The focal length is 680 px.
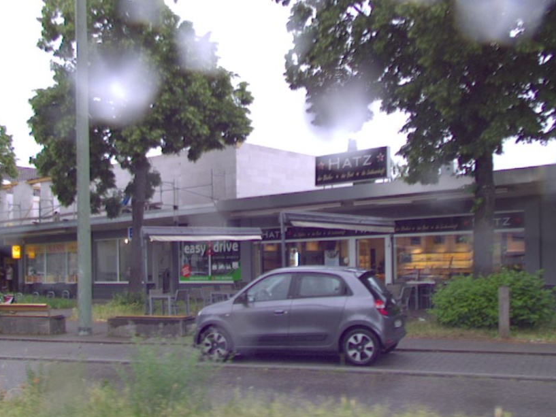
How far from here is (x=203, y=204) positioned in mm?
27782

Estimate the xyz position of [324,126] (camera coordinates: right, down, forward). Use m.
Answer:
(1.20, -2.05, 17.99)

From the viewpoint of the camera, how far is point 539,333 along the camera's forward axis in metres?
13.6

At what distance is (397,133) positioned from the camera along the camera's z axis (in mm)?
17415

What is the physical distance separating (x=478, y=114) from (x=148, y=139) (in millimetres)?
9222

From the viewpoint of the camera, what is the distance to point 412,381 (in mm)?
9153

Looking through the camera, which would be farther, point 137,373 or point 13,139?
point 13,139

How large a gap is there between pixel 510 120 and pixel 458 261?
1441 cm

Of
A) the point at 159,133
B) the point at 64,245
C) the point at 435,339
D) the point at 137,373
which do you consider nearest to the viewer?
the point at 137,373

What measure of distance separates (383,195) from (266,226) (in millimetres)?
6014

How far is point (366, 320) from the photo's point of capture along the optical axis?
33.7ft

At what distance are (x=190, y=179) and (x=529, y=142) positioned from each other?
16287 mm

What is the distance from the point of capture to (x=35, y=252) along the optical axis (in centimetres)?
3633

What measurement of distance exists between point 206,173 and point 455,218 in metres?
10.6

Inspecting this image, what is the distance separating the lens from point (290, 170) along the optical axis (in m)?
29.4

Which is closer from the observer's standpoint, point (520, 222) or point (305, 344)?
point (305, 344)

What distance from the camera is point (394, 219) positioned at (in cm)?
2281

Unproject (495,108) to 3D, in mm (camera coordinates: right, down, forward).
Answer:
(4221, -1882, 13771)

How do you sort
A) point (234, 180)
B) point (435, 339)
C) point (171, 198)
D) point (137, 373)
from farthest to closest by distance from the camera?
point (171, 198) → point (234, 180) → point (435, 339) → point (137, 373)

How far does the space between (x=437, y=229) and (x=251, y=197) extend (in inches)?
327

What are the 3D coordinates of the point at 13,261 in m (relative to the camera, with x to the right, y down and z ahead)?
(-14.63, 2.83, 36.67)

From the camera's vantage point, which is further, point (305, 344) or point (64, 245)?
point (64, 245)

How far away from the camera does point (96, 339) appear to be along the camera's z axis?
1511 centimetres
